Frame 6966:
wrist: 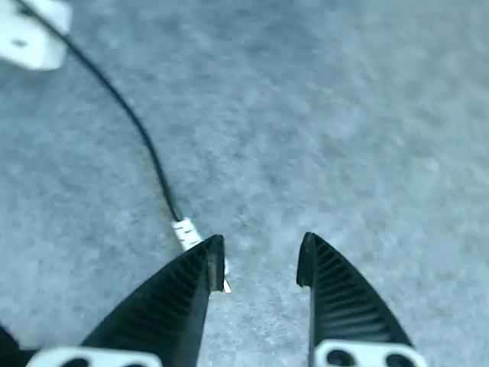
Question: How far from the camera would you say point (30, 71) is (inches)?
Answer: 6.2

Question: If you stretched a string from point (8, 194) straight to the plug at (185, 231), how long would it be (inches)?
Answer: 3.6

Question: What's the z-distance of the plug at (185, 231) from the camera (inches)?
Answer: 7.4

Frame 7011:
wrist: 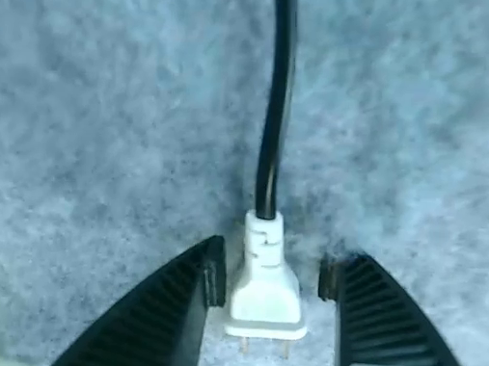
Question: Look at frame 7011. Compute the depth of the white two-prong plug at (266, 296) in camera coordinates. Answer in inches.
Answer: 4.7

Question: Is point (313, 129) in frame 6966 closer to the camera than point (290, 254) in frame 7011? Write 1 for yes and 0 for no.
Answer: 0

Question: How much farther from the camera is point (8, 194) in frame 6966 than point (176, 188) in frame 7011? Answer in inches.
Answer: 2.2

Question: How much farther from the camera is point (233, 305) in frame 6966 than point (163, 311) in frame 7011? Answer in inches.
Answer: 4.3

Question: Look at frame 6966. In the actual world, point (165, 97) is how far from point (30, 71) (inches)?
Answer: 2.4

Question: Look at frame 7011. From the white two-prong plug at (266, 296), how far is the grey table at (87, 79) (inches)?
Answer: 2.9

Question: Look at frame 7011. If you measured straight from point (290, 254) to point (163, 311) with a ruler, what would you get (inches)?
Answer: 1.7

